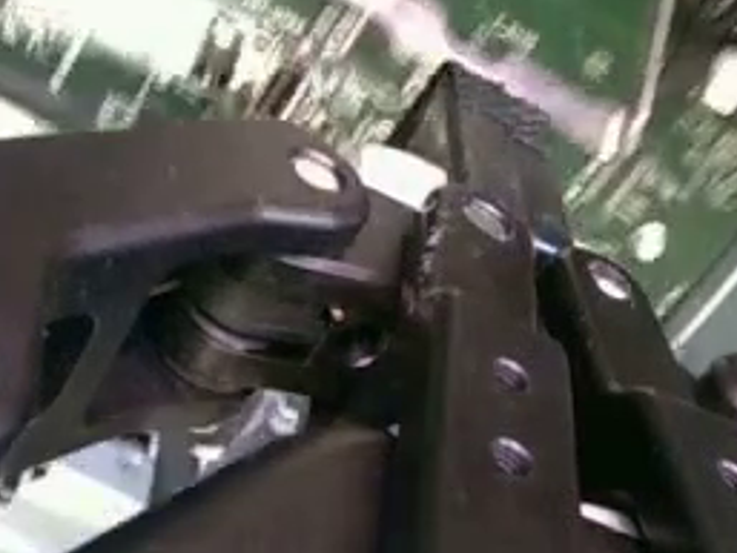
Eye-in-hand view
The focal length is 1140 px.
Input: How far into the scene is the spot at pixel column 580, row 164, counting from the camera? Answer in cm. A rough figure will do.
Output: 24
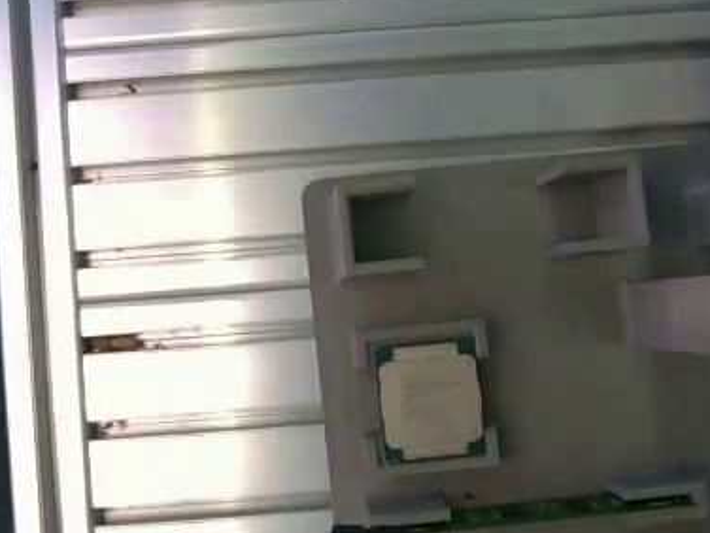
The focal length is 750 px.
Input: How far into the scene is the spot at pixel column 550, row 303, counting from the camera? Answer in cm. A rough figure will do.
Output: 34
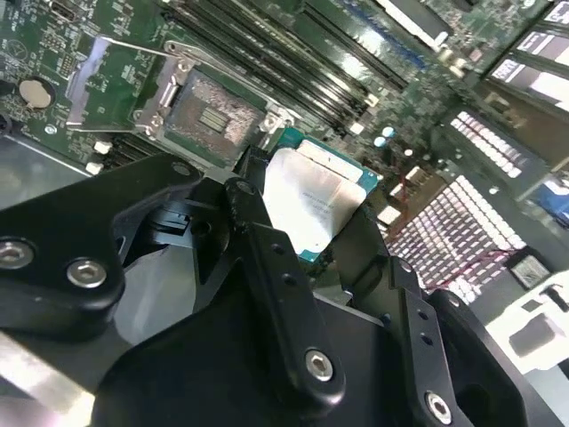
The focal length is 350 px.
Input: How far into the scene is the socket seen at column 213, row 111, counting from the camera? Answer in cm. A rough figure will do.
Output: 26
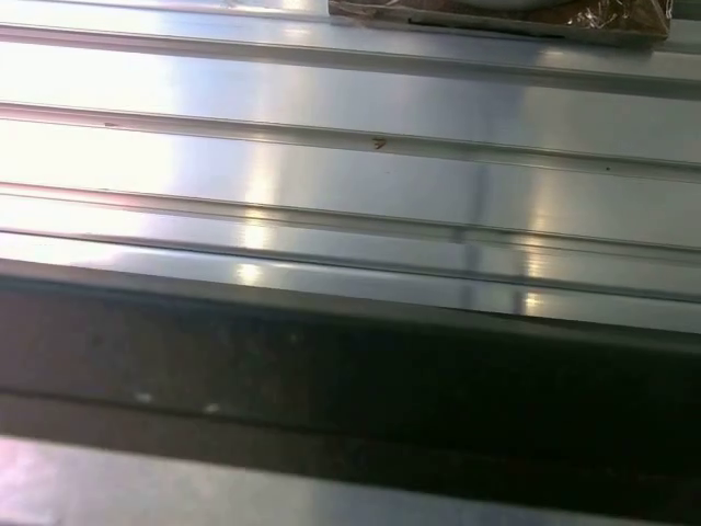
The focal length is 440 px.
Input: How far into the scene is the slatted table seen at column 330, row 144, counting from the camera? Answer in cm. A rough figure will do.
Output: 21
